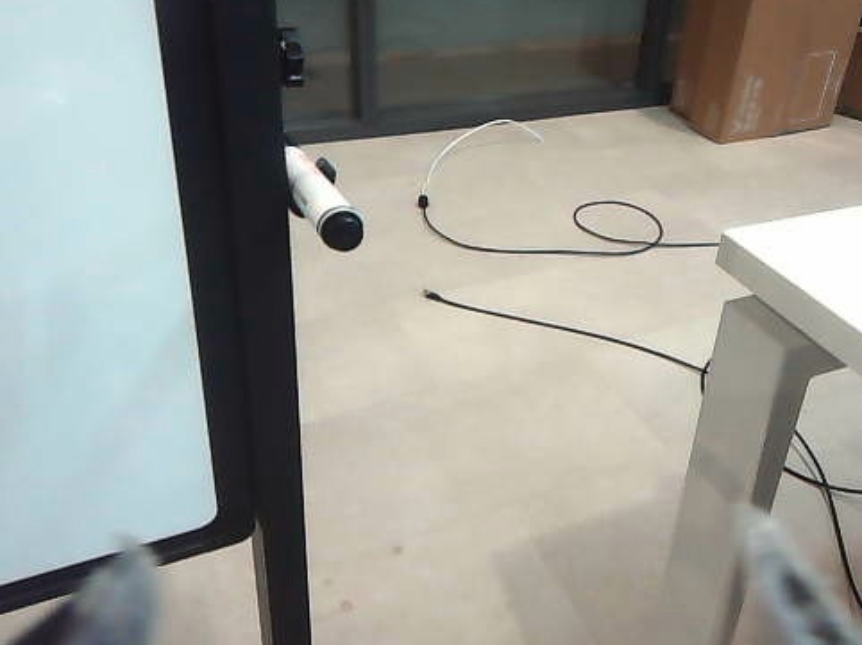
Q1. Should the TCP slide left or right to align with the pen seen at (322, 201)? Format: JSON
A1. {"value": "left"}

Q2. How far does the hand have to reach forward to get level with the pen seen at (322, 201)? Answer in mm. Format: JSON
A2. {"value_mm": 193}

